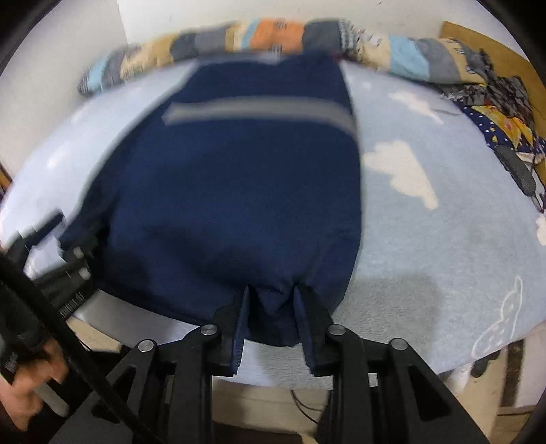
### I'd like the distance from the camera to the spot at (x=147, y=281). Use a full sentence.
The spot at (x=147, y=281) has a depth from the camera of 5.2in.

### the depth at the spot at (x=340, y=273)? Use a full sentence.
Measured from the camera, the spot at (x=340, y=273) is 5.0in away.

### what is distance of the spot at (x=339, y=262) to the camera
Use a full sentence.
The distance from the camera to the spot at (x=339, y=262) is 5.0in.

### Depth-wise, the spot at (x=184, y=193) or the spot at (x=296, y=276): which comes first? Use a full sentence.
Between the spot at (x=184, y=193) and the spot at (x=296, y=276), the one closer to the camera is the spot at (x=296, y=276).

